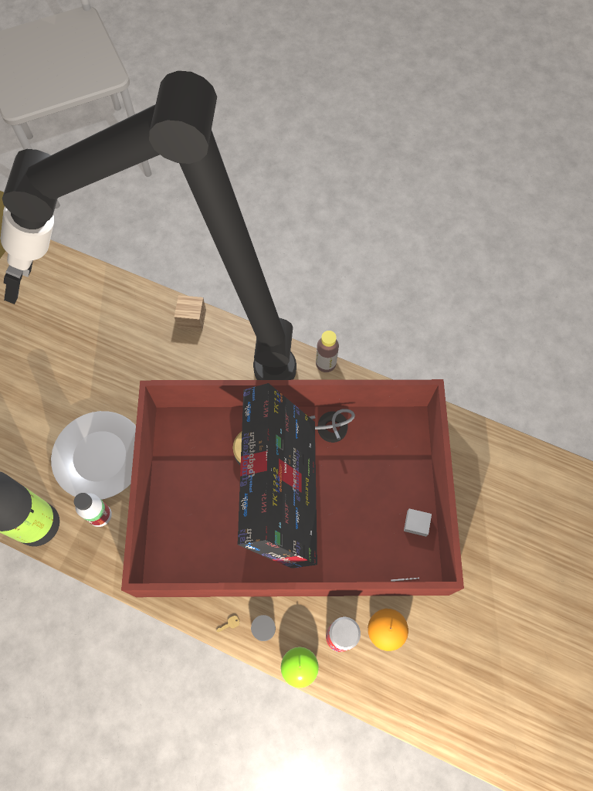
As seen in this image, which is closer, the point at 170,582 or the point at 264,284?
the point at 264,284

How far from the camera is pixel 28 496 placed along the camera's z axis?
117.7 cm

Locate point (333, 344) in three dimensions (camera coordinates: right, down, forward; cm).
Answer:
(7.4, -10.4, 135.6)

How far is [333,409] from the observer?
4.671 ft

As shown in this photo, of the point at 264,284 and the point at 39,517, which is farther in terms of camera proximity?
the point at 39,517

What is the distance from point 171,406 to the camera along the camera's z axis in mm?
1420

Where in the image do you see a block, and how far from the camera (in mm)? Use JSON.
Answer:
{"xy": [418, 522], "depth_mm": 1311}

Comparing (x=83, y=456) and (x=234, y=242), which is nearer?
(x=234, y=242)

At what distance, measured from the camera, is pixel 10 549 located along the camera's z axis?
211.6 cm

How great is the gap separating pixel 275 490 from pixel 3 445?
62.1 cm

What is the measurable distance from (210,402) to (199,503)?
20.9 cm

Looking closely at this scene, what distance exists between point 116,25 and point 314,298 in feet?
5.433

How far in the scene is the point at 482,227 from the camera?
2598 mm

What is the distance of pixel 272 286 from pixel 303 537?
1.441 metres

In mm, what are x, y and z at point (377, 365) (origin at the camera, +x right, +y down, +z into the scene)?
(289, -105, 2369)

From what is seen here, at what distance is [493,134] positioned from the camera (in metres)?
2.776

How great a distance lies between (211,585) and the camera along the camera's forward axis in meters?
1.171

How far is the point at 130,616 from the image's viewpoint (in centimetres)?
204.3
